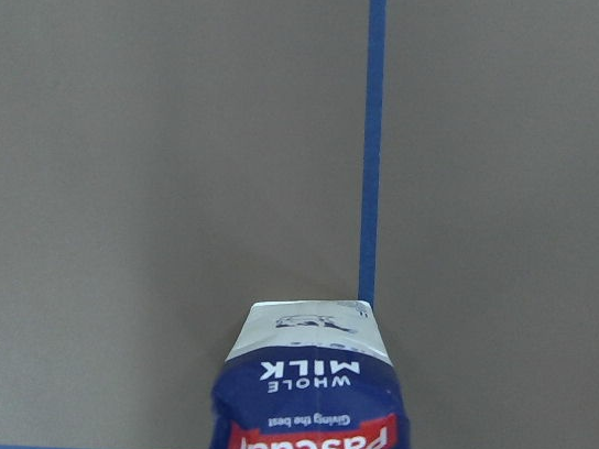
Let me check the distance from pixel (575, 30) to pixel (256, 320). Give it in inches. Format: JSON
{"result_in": 10.1}

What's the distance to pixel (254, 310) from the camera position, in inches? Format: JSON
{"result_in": 11.9}

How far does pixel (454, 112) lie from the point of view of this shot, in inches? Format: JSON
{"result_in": 12.3}

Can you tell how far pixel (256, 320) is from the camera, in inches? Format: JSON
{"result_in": 10.5}

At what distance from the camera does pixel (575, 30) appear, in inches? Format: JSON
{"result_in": 12.2}

